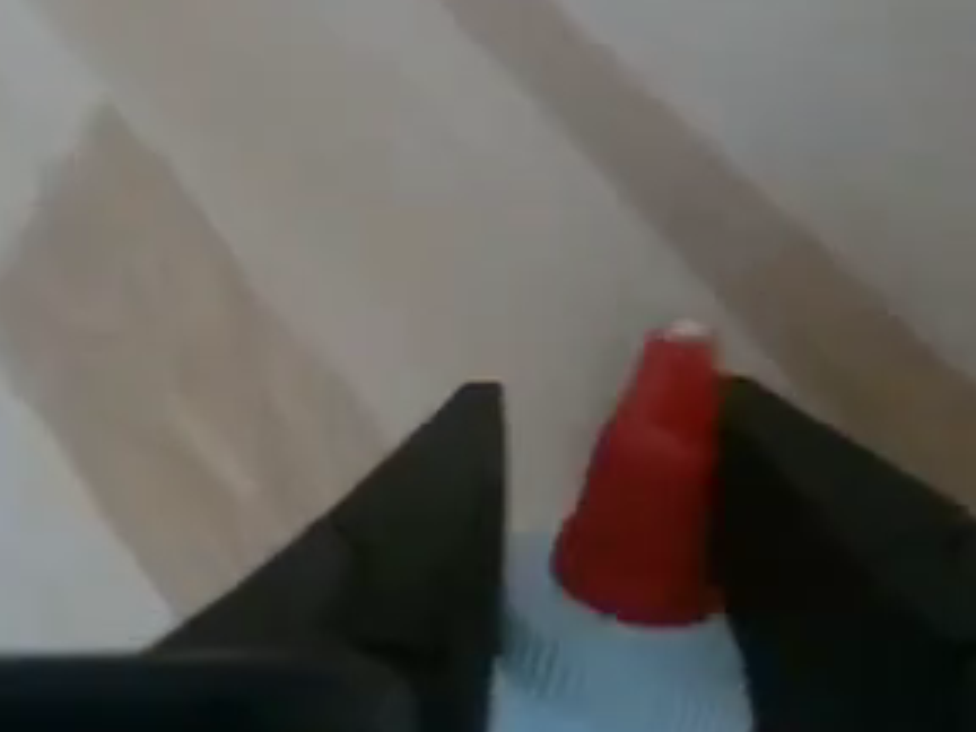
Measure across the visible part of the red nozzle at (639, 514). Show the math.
Physical size ≈ 2.4 cm
Opposite edges: (638, 621), (642, 347)
Size in the image = √((642 - 638)² + (621 - 347)²) = 274 px
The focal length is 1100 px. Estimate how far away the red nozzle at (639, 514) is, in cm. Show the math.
Depth = focal length × physical size / size in the image = 1100 × 2.4 / 274 = 9.6 cm
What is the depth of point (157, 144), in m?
0.146
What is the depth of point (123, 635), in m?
0.158
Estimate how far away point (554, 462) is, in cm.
12.5
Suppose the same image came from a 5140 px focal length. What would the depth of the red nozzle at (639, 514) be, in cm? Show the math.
Depth = focal length × physical size / size in the image = 5140 × 2.4 / 274 = 45.0 cm
